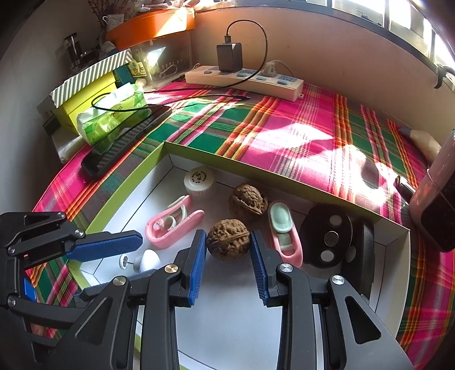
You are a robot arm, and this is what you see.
For a two-finger grasp, how wide is the white cap?
=> 2.6 cm
The white cap @ column 199, row 180 and the pin @ column 146, row 260: distance?
=> 7.6 cm
Which is further into the scene, the pin or the pink clip?
=> The pink clip
What's the distance to the black disc from the camera position?
=> 10.2 cm
